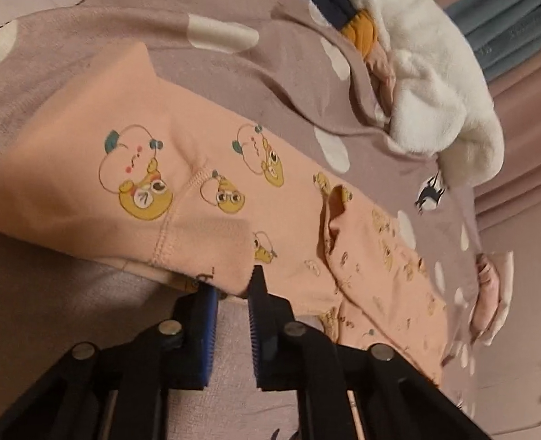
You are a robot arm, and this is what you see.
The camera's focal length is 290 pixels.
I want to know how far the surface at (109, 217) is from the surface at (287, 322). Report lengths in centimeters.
7.9 centimeters.
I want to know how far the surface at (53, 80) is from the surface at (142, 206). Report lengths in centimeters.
8.8 centimeters.
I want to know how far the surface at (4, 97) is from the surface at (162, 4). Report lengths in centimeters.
15.1 centimeters.
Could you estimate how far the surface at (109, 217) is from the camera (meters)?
0.101 meters.
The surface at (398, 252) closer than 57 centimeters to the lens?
Yes.
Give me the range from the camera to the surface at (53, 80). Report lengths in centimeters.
10.2 centimeters.
